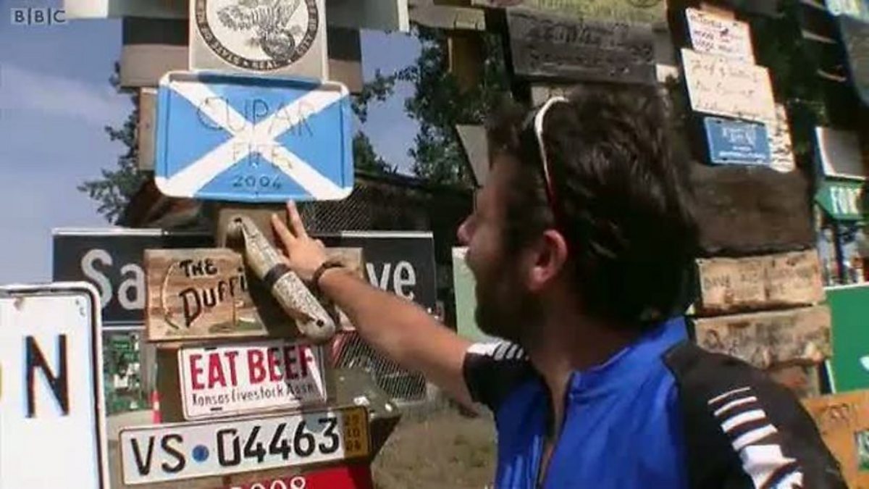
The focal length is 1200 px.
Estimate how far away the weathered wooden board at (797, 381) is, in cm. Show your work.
Opposite edges: (770, 375), (818, 372)
Actual size ≈ 17.1 cm
Size in the image = sqrt((818 - 770)^2 + (375 - 372)^2) = 48 px
Depth = focal length * actual size / size in the image = 1200 * 17.1 / 48 = 427.5 cm
